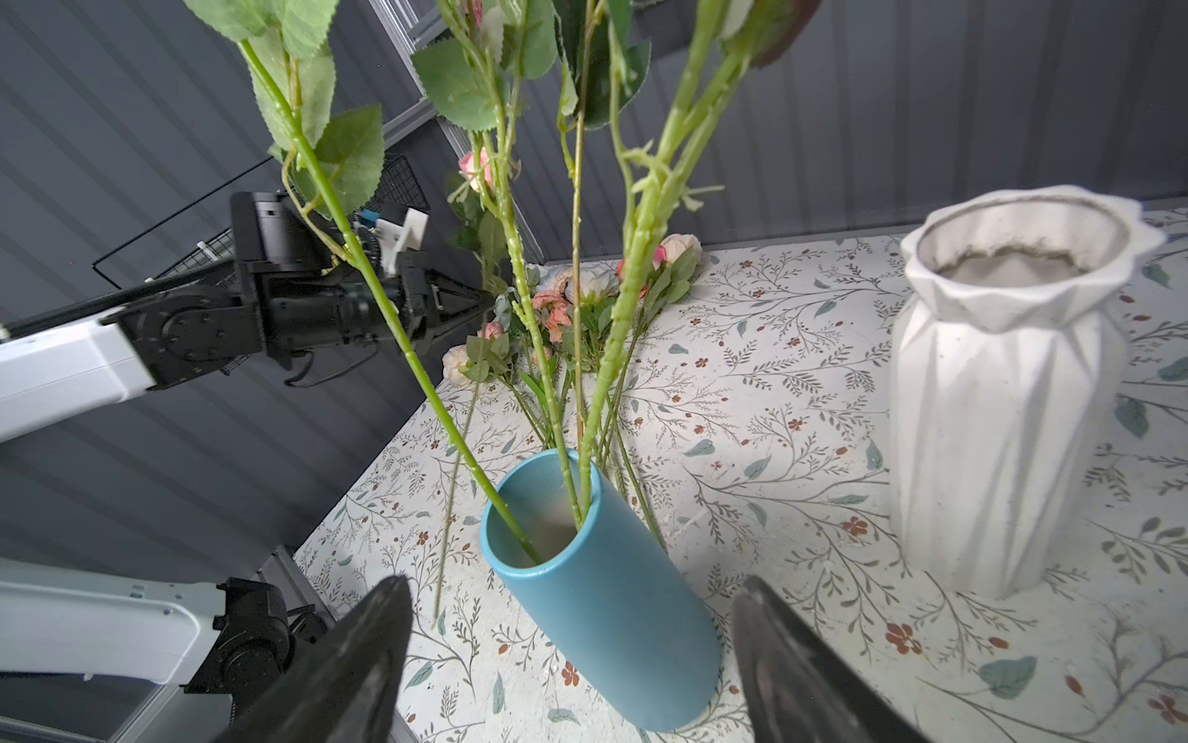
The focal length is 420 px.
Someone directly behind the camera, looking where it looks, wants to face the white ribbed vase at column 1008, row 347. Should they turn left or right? Right
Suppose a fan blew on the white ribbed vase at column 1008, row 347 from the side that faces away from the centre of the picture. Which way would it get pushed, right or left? Left
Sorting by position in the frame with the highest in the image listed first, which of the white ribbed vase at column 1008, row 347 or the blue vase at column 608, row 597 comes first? The white ribbed vase
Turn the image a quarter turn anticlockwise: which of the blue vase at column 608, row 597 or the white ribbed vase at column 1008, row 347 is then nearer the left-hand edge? The white ribbed vase
